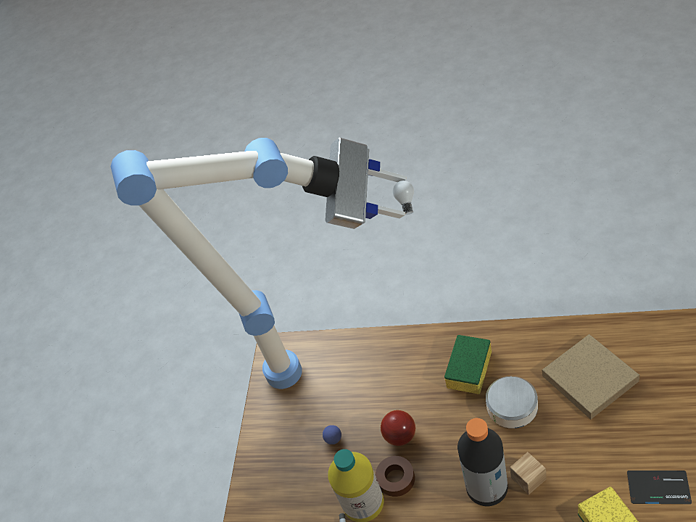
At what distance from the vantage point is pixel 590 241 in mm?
2665

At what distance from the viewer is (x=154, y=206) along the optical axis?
3.620 feet

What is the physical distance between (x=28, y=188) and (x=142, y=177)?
271.5 cm

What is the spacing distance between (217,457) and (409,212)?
140.9cm

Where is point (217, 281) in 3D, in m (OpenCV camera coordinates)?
(-0.205, 0.032, 1.241)

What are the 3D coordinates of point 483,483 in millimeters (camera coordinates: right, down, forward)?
(203, 333, 1182)

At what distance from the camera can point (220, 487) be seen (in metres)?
2.342

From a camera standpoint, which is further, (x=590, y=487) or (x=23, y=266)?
(x=23, y=266)

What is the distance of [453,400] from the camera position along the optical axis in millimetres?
1376

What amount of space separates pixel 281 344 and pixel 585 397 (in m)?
0.526

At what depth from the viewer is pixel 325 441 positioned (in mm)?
1353

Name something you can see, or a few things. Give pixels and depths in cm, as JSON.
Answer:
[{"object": "sponge", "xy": [467, 364], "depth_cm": 137.5}]

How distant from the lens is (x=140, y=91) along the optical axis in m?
3.841

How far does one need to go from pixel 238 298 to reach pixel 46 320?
192.2cm

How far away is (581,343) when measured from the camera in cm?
137.4

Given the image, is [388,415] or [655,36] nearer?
[388,415]

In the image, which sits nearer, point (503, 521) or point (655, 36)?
point (503, 521)

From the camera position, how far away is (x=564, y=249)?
266.6cm
